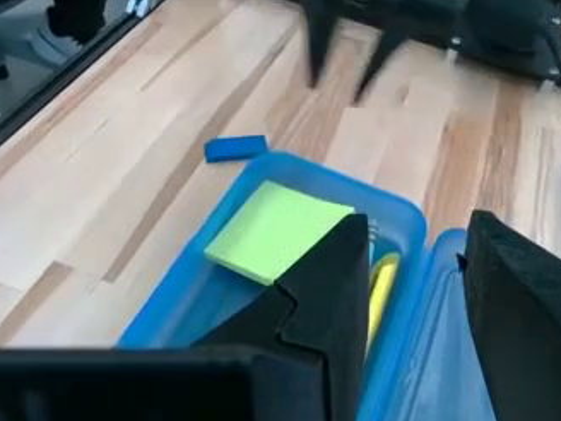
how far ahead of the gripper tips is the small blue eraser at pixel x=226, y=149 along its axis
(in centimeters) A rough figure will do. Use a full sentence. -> Counting only the direction the gripper points, the small blue eraser at pixel x=226, y=149 is ahead of the jaw tips by 34 centimeters.
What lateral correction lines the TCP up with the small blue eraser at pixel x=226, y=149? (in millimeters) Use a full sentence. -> The side offset from the fingertips to the small blue eraser at pixel x=226, y=149 works out to 123 millimeters left.
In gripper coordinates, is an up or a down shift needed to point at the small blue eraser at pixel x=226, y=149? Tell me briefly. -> It's down in the gripper's frame.
